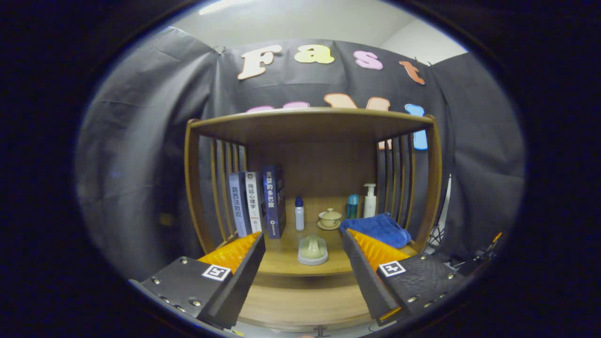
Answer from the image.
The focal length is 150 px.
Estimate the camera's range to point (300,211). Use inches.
Point (300,211) sits about 20.2 inches away.
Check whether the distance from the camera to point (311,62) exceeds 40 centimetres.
Yes.
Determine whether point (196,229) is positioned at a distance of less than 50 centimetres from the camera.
Yes.
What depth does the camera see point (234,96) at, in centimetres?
Around 65.3 centimetres.
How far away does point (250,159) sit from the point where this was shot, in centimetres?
I'd say 59.9 centimetres.
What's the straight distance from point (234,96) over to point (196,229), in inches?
Best guess: 29.1 inches.
